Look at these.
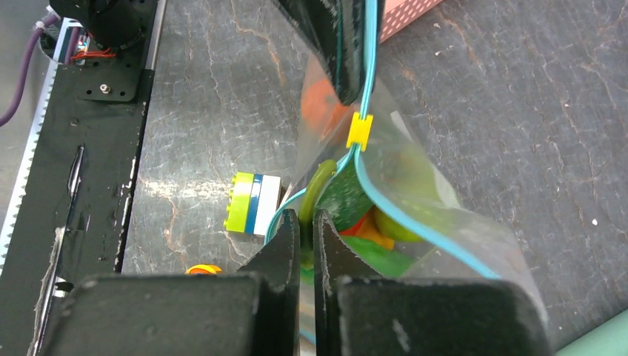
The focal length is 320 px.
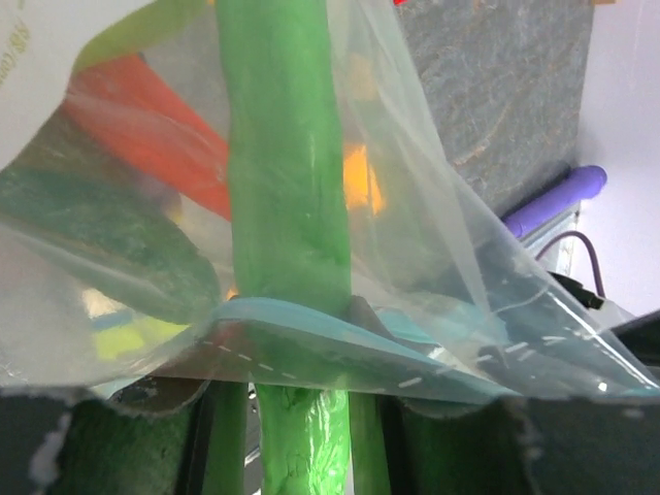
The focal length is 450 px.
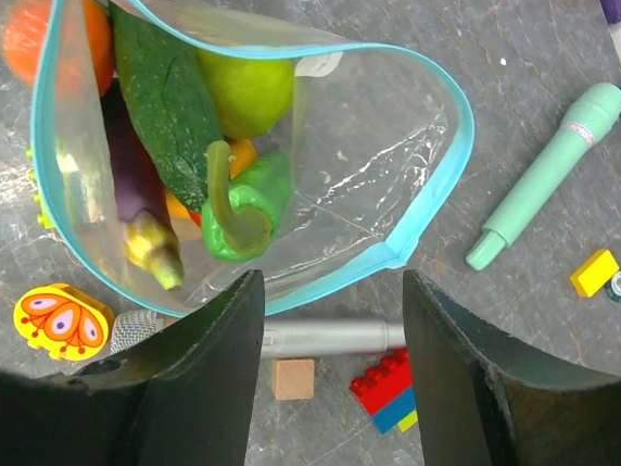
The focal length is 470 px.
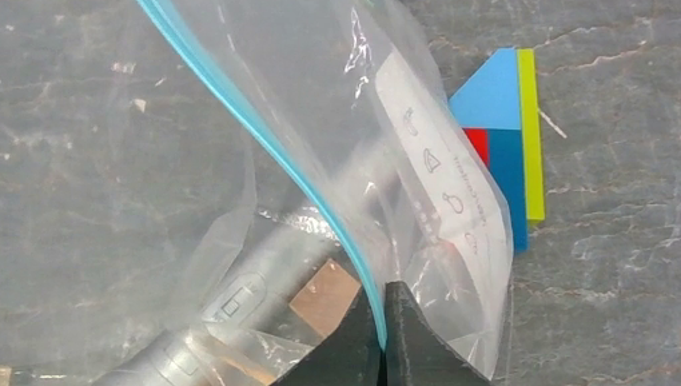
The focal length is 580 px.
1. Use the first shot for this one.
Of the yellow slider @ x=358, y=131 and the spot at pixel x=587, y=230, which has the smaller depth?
Measured from the camera, the closer of the yellow slider @ x=358, y=131 and the spot at pixel x=587, y=230 is the yellow slider @ x=358, y=131.
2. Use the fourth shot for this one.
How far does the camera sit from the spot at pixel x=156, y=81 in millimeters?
The estimated depth of the spot at pixel x=156, y=81 from the camera is 333 millimeters.
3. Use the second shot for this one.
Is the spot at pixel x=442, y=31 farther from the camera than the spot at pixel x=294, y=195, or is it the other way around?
Comparing the spot at pixel x=442, y=31 with the spot at pixel x=294, y=195, the object at greater depth is the spot at pixel x=442, y=31.
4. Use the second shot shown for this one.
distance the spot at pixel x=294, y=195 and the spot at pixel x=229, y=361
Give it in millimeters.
The straight-line distance between the spot at pixel x=294, y=195 and the spot at pixel x=229, y=361 is 37 millimeters.
